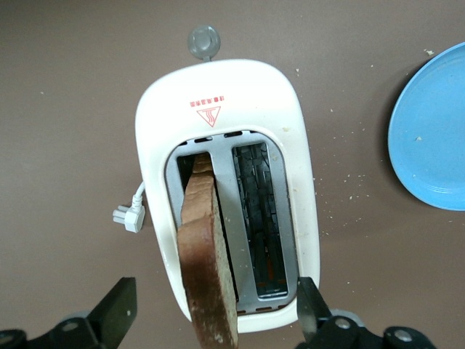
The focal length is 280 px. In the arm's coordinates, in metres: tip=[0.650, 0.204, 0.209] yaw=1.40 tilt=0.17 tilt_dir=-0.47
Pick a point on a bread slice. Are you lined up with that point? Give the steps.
Bread slice: pixel (207, 279)
Where the gripper would land: (217, 284)
Offset right in the picture ≈ -0.003 m
Offset up in the picture ≈ 0.013 m
Picture right, in the arm's axes = (cos(yaw), sin(yaw)) = (cos(1.40), sin(1.40)) = (0.170, 0.985)
Picture up, in the arm's axes = (-sin(yaw), cos(yaw)) = (-0.985, 0.170)
Move = offset right * picture right + offset up * picture up = -0.003 * (0.170, 0.985) + 0.013 * (-0.985, 0.170) = (-0.013, -0.001) m
New position = tip + move = (0.650, 0.204) + (-0.013, -0.001) = (0.637, 0.203) m
Distance to move = sqrt((-0.013)^2 + (-0.001)^2) = 0.013 m
Lined up (within 0.02 m)? 0.013 < 0.02, so yes
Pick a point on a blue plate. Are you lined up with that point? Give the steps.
Blue plate: pixel (426, 126)
Where the gripper would land: (217, 284)
Offset right in the picture ≈ 0.235 m
Offset up in the picture ≈ 0.072 m
Picture right, in the arm's axes = (cos(yaw), sin(yaw)) = (cos(1.40), sin(1.40)) = (0.170, 0.985)
Picture up, in the arm's axes = (-sin(yaw), cos(yaw)) = (-0.985, 0.170)
Move = offset right * picture right + offset up * picture up = 0.235 * (0.170, 0.985) + 0.072 * (-0.985, 0.170) = (-0.031, 0.244) m
New position = tip + move = (0.650, 0.204) + (-0.031, 0.244) = (0.619, 0.448) m
Distance to move = sqrt((-0.031)^2 + 0.244^2) = 0.246 m
Lined up (within 0.02 m)? 0.246 >= 0.02, so no
